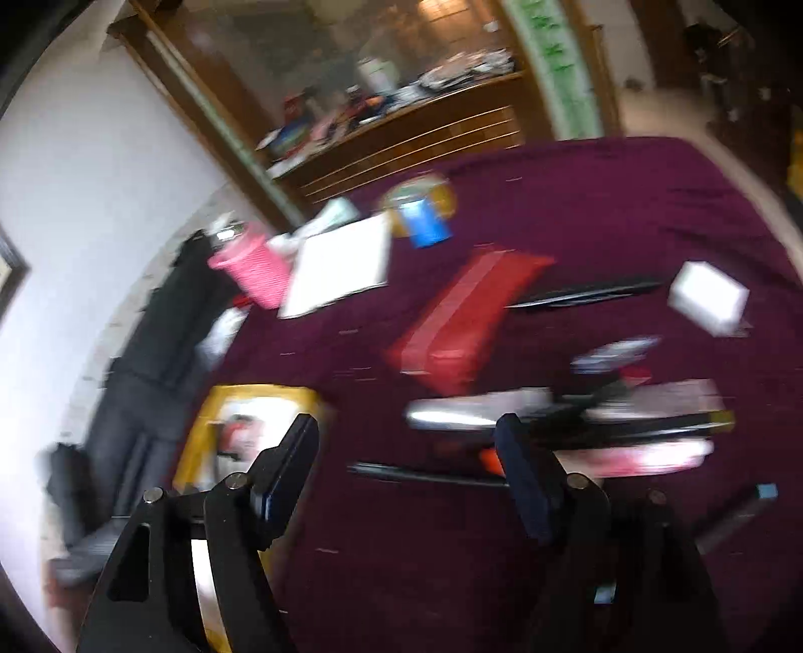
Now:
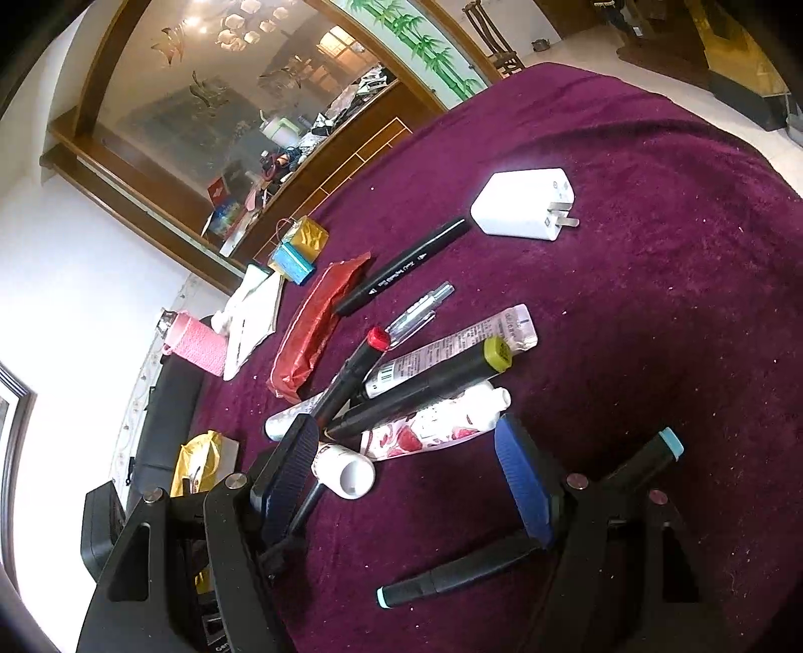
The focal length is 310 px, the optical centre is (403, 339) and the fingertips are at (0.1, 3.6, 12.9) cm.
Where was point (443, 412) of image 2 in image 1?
[663, 450]
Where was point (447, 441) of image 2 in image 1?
[662, 471]
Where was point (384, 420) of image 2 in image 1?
[609, 445]
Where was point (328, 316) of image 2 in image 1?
[502, 308]
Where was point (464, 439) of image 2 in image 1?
[669, 471]
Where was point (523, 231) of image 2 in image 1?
[700, 317]
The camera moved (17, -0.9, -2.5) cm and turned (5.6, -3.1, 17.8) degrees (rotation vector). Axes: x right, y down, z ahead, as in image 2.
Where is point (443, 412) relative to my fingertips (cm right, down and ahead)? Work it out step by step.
Same point in image 1: (663, 450)
Lens distortion: too large to triangulate
Estimated depth ≈ 14.1 cm
Right of the camera = (x - centre x) × depth / focal length = (443 - 403) × 14.1 / 310 = 1.8 cm
Down from the camera = (y - centre y) × depth / focal length = (412 - 339) × 14.1 / 310 = 3.3 cm
Offset = (right, down, depth) - fingertips = (1.8, 3.3, 14.1) - (0.1, 3.6, 12.9) = (1.7, -0.3, 1.2) cm
Is that point where the fingertips would close? maybe
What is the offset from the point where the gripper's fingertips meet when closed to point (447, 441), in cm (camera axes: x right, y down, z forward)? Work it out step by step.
Same point in image 1: (662, 471)
Lens distortion: too large to triangulate
Estimated depth ≈ 14.2 cm
Right of the camera ≈ 2.1 cm
Down from the camera ≈ 4.9 cm
Offset = (right, down, depth) - fingertips = (2.1, 4.9, 14.2) - (0.1, 3.6, 12.9) = (2.0, 1.3, 1.3) cm
Is that point where the fingertips would close? maybe
